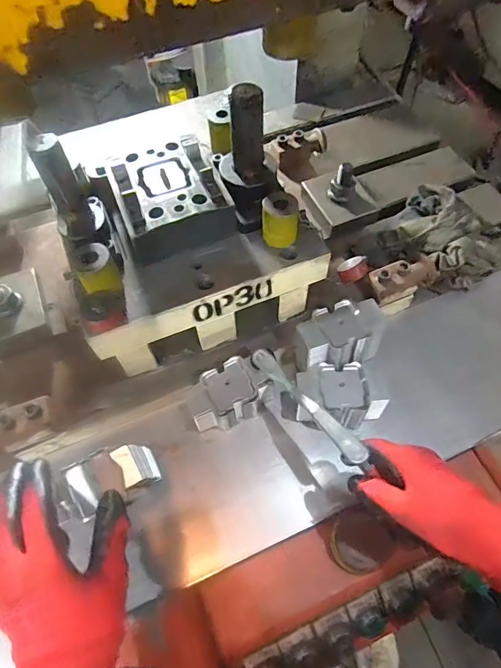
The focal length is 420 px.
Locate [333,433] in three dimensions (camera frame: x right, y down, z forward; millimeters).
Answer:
(76, 91, 391)

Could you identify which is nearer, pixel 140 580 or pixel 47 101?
pixel 140 580

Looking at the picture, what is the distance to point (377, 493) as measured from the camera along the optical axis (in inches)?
13.62

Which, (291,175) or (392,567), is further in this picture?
(291,175)

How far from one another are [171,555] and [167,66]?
1.740 meters

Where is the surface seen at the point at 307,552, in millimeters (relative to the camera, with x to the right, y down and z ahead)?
(64, 242, 472)

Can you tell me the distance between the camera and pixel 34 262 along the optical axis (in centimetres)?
63.5

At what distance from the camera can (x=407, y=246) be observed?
65.1 centimetres

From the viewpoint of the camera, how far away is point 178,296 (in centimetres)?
46.7

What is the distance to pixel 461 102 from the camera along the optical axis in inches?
89.25

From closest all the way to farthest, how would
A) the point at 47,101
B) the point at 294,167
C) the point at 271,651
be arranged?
the point at 271,651 → the point at 294,167 → the point at 47,101

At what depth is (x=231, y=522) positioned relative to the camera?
481mm

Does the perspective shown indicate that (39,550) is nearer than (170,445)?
Yes

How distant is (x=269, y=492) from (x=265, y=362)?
156mm

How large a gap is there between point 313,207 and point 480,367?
0.322 metres

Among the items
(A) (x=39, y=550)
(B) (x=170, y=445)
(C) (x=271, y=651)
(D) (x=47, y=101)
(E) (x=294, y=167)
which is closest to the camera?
(A) (x=39, y=550)

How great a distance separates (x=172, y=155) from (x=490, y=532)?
0.483 meters

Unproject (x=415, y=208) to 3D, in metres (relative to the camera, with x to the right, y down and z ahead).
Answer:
(0.261, -0.198, 0.670)

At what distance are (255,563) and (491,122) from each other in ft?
8.053

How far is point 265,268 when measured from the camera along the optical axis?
483mm

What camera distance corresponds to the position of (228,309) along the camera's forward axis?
0.501m

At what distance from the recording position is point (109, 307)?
0.452m

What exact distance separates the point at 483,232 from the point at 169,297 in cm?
48.4
